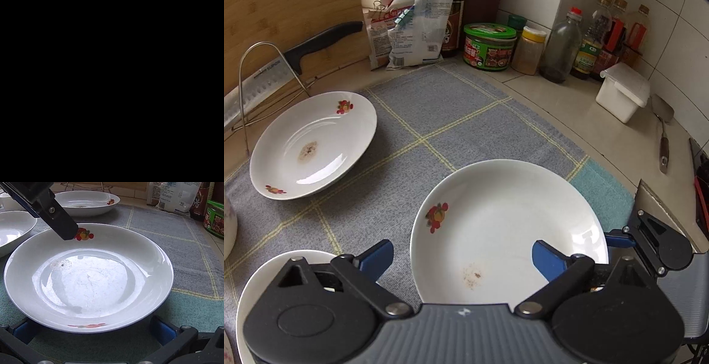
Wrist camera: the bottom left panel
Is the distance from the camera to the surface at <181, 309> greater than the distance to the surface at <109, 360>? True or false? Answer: True
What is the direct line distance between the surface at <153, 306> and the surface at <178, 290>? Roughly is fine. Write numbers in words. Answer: Nine centimetres
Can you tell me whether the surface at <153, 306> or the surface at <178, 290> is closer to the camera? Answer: The surface at <153, 306>
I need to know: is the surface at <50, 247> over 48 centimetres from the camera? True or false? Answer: False
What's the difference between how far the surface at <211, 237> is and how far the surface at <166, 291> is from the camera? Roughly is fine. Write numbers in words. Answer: Twenty-two centimetres
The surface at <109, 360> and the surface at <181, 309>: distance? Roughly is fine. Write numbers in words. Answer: Ten centimetres
